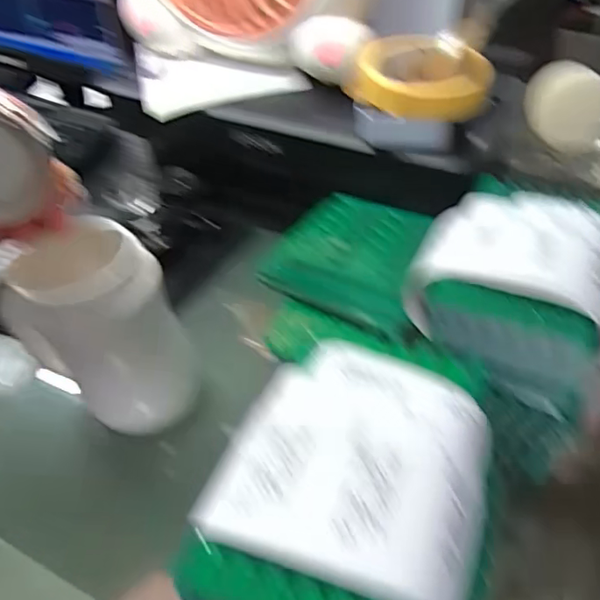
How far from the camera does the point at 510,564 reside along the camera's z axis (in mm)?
296

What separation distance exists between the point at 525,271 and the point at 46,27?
631 millimetres

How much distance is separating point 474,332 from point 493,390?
42 mm

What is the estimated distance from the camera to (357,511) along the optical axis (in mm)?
196

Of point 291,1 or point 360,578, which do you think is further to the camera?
point 291,1

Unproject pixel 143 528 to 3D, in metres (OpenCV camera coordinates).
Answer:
(-0.101, 0.158, 0.392)

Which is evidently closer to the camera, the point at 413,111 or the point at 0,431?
the point at 413,111

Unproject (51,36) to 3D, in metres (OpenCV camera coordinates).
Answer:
(-0.270, -0.301, 0.672)

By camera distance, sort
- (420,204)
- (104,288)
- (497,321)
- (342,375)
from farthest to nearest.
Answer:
(420,204) → (104,288) → (497,321) → (342,375)

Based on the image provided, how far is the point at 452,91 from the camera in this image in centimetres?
36.1

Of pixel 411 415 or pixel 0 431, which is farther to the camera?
pixel 0 431

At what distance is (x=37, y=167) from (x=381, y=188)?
240 mm

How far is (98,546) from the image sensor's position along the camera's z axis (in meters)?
0.39

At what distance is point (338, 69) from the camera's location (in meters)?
0.43

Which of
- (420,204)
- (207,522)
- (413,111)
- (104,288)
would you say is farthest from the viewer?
(420,204)

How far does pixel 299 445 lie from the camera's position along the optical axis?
0.22 metres

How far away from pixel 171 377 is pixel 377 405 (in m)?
0.21

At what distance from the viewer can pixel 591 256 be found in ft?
0.90

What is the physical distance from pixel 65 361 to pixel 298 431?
224mm

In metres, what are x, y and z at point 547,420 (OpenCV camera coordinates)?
(0.145, 0.070, 0.285)

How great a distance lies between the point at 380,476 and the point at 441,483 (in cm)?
2.5

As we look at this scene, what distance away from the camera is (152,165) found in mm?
568

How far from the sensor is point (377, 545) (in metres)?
0.19
